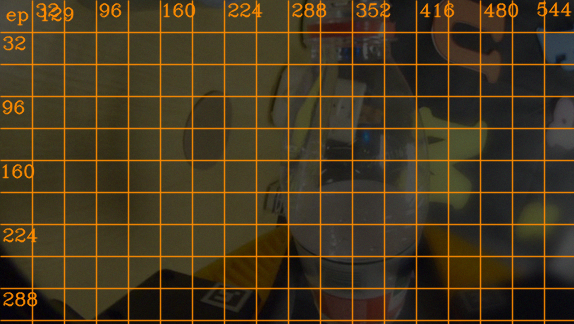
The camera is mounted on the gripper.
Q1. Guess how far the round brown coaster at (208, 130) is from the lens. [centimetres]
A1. 30.9

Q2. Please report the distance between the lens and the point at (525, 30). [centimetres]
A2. 64.1

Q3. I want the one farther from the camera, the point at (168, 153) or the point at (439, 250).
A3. point at (168, 153)

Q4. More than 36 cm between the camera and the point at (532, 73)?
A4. Yep

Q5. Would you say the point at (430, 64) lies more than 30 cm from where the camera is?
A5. Yep

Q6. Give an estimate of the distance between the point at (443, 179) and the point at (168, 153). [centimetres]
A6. 84.6

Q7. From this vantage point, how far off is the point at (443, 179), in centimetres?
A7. 81.1

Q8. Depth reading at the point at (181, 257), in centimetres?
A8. 29.6

